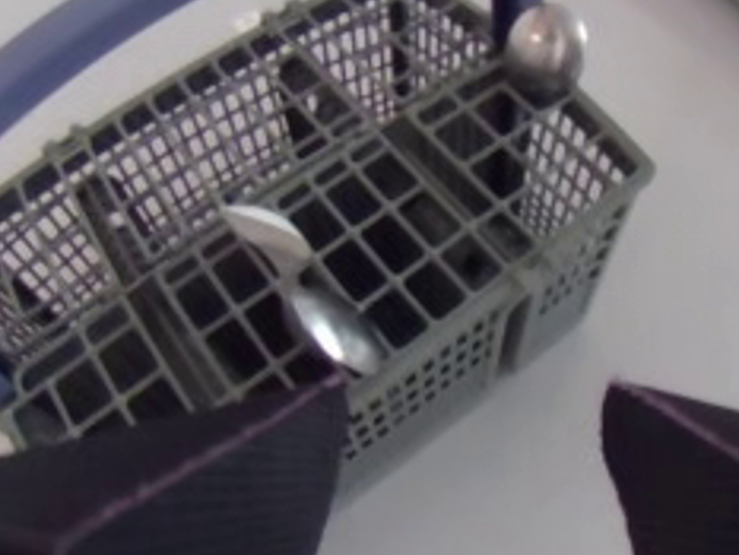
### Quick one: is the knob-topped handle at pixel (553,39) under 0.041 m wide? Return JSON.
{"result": true}

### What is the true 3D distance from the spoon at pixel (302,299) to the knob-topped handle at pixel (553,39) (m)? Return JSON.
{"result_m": 0.121}

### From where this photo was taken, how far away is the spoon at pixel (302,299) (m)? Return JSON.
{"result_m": 0.184}

